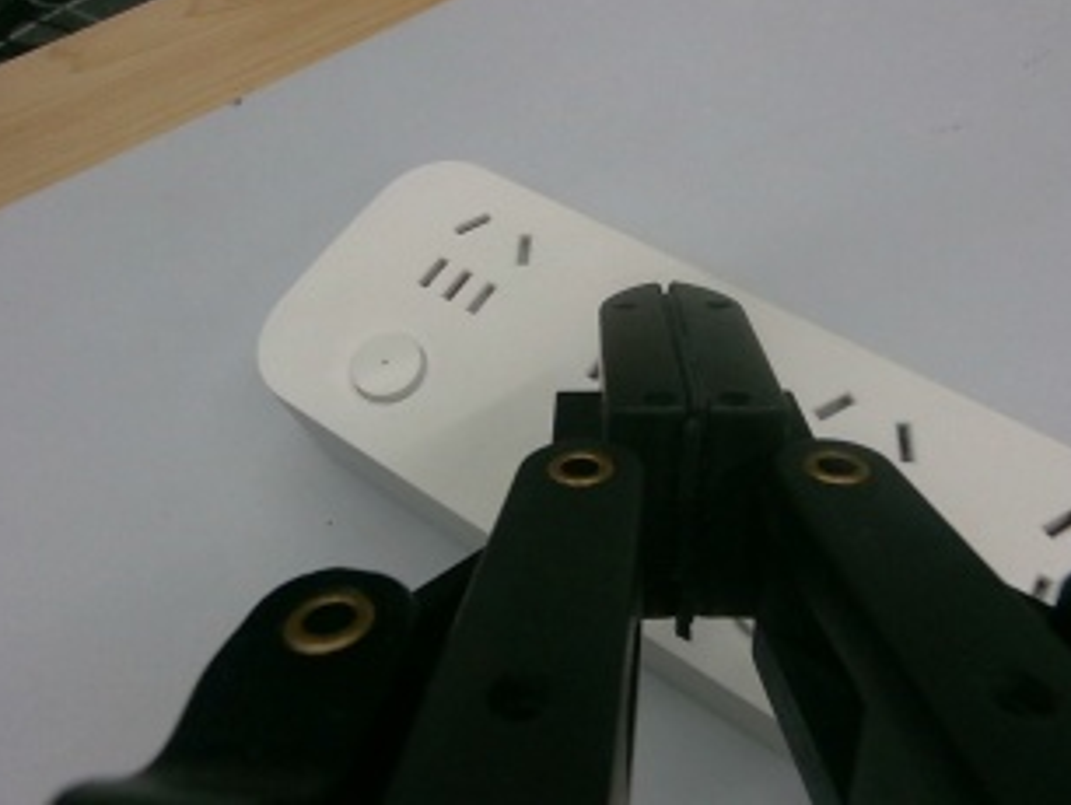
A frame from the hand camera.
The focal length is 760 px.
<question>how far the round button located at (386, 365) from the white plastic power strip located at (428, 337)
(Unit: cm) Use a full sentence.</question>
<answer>Taking depth into account, the round button located at (386, 365) and the white plastic power strip located at (428, 337) are 1.0cm apart.</answer>
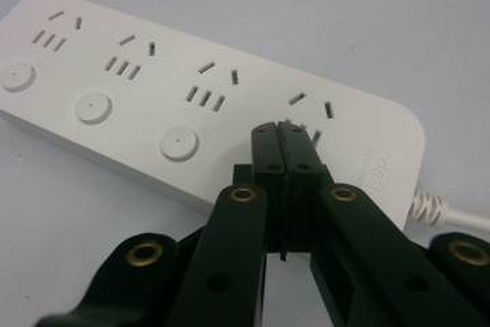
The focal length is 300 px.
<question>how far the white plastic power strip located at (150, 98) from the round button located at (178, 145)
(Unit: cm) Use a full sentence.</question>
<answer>Taking depth into account, the white plastic power strip located at (150, 98) and the round button located at (178, 145) are 2.7cm apart.</answer>
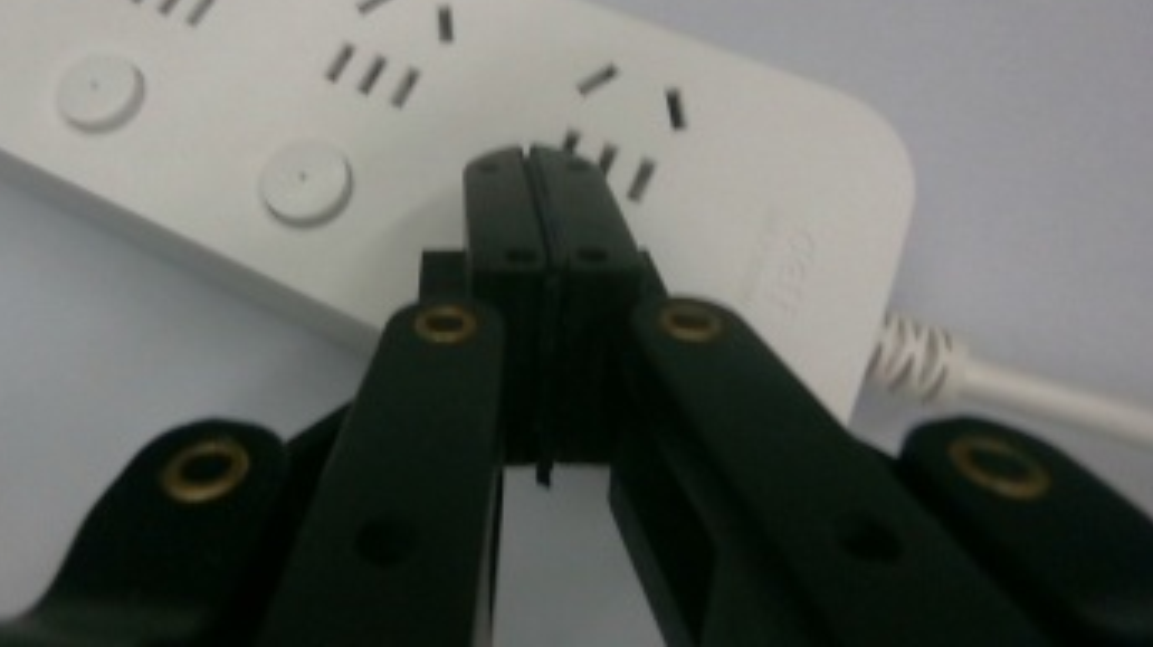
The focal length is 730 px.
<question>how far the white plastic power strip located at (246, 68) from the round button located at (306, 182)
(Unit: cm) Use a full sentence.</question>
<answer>Taking depth into account, the white plastic power strip located at (246, 68) and the round button located at (306, 182) are 2.6cm apart.</answer>
